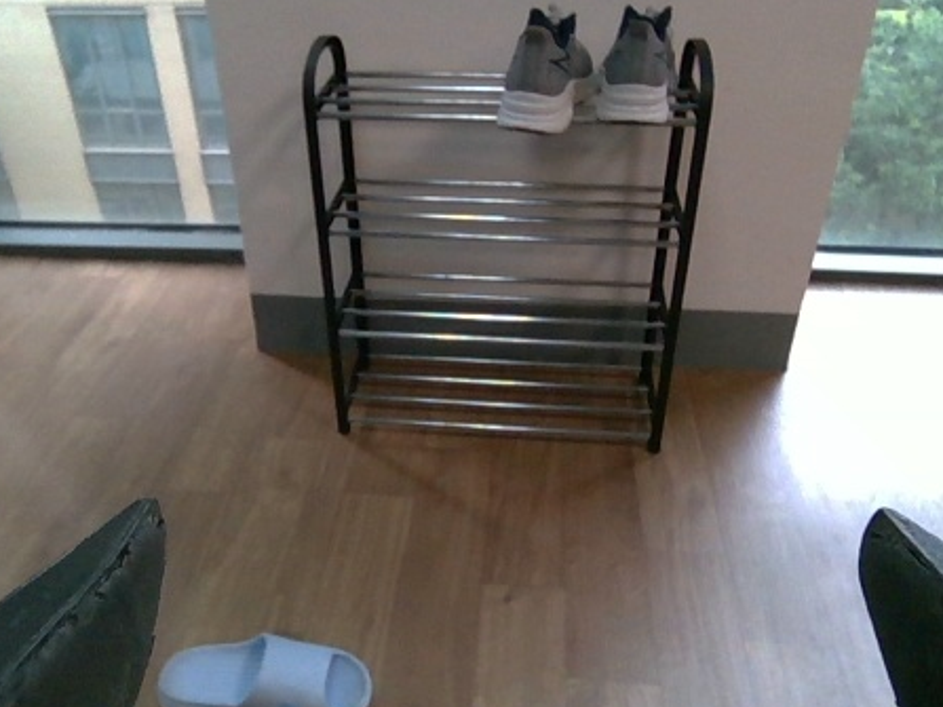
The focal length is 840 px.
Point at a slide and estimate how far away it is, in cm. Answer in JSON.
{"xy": [266, 682], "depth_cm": 83.5}
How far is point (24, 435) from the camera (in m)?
1.26
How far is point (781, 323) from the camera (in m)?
1.33
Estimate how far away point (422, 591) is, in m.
1.00
